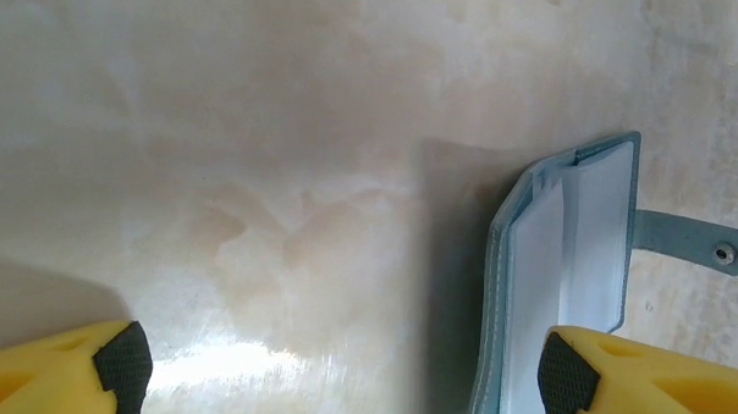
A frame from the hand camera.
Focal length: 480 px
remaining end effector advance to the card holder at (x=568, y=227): 83 mm
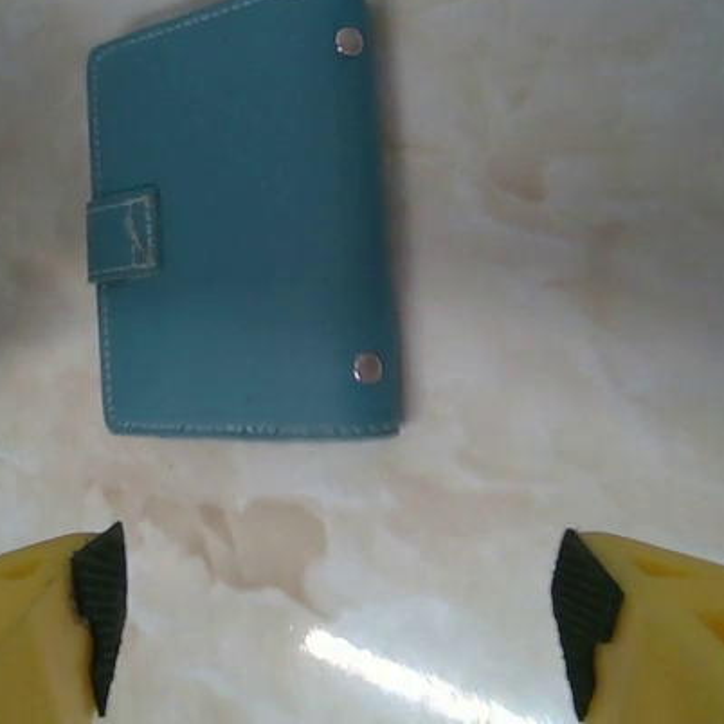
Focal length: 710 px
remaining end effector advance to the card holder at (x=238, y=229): 86 mm
